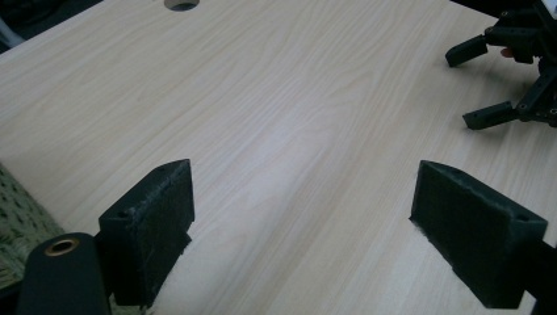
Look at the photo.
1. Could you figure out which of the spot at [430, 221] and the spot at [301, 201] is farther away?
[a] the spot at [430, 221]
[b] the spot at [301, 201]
b
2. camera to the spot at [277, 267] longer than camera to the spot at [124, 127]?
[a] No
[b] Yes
a
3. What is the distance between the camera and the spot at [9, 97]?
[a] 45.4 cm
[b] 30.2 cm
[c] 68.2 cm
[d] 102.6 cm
b
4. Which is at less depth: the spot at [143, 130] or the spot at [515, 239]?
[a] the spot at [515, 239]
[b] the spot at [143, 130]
a
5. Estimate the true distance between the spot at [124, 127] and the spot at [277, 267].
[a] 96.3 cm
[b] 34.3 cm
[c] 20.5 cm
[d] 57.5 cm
c
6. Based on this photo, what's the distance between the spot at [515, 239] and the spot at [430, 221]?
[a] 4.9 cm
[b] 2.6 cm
b
